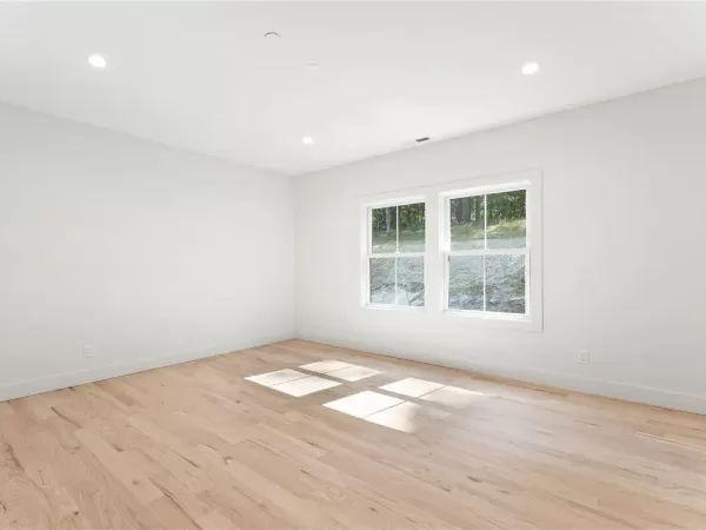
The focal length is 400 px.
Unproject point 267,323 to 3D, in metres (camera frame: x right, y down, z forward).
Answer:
(-1.30, 0.88, 5.88)

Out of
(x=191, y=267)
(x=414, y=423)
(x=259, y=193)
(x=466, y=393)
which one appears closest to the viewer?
(x=414, y=423)

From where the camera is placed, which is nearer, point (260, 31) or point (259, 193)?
point (260, 31)

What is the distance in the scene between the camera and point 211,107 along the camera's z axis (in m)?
3.59

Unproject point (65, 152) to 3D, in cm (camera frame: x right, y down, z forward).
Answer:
(-289, -113, 374)

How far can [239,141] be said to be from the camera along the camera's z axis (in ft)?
15.0

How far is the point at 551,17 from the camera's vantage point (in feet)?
8.06

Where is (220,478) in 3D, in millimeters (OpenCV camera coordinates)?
(-737, 1181, 2140)

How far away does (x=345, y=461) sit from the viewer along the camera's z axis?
2.41 m

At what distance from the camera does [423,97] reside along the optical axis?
11.5 ft

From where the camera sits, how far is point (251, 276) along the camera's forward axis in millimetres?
5648

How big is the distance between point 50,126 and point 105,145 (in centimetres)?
52

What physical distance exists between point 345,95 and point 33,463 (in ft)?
11.3

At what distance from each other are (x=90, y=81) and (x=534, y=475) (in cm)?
413

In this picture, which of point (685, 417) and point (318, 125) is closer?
point (685, 417)

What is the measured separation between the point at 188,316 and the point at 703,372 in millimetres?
5021

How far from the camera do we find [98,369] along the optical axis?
13.0ft

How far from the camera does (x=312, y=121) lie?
13.2 feet

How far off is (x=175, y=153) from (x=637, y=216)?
4.82 m

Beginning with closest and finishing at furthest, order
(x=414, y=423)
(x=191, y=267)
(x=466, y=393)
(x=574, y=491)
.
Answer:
(x=574, y=491) → (x=414, y=423) → (x=466, y=393) → (x=191, y=267)

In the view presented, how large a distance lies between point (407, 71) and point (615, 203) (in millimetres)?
2211

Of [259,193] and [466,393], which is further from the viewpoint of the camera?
[259,193]

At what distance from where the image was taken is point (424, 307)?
4.94 m
